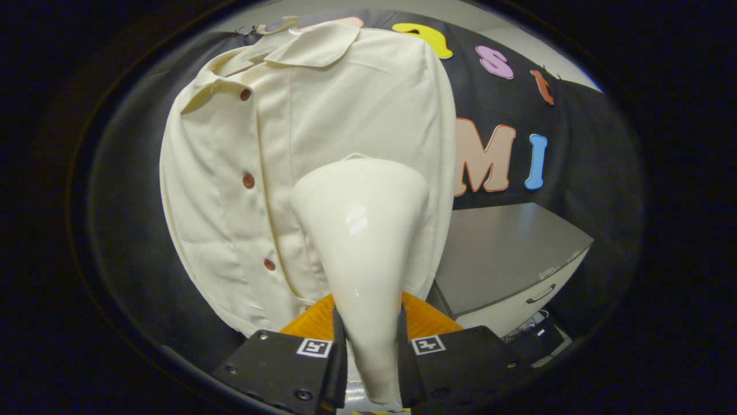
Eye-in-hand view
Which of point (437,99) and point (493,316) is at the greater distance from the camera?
Point (493,316)
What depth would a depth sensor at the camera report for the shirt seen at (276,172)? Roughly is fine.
About 14 cm
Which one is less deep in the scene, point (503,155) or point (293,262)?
Point (293,262)
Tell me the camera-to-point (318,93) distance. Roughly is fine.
About 12 cm
